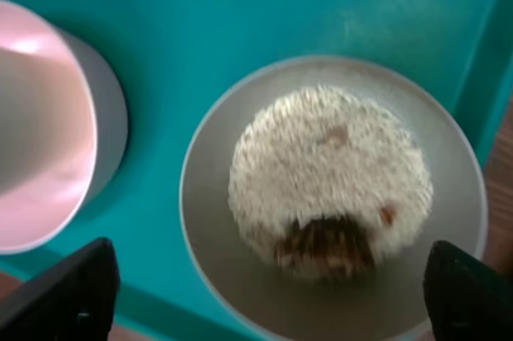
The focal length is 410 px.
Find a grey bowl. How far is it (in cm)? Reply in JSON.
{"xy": [372, 310], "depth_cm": 17.0}
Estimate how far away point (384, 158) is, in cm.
18.3
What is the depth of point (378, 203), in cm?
18.3
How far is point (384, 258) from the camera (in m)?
0.18
